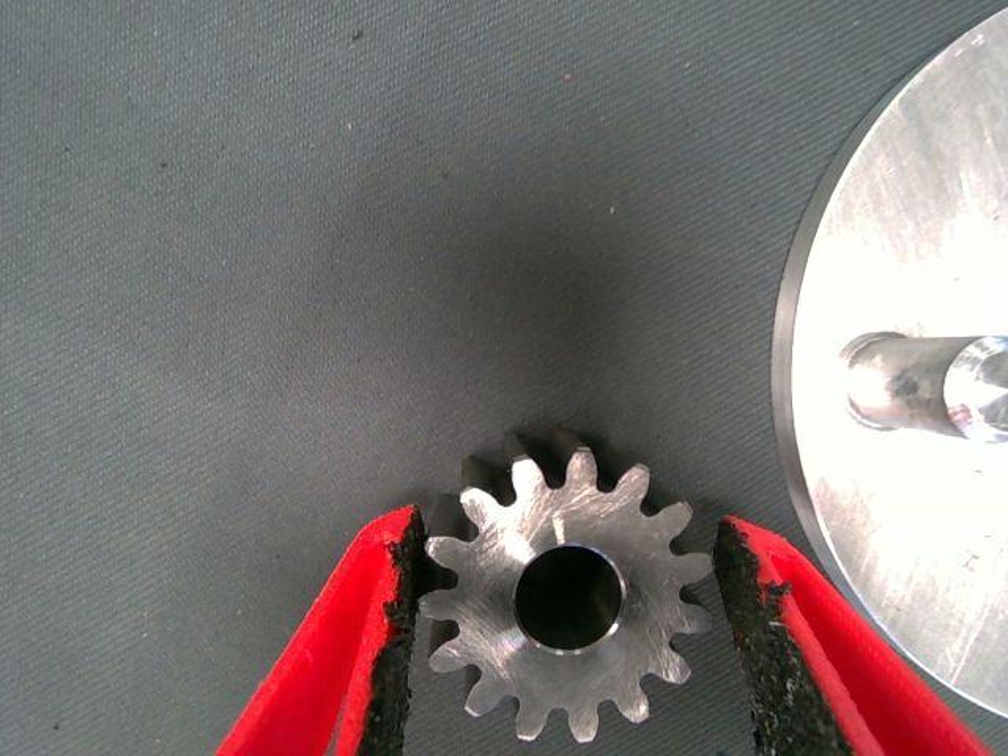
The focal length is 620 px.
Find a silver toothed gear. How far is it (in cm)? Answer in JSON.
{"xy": [569, 610], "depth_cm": 8.6}
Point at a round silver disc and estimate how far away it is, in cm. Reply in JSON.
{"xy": [901, 244], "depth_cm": 10.4}
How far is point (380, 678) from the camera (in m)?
0.066
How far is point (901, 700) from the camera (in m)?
0.062
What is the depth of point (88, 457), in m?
0.102
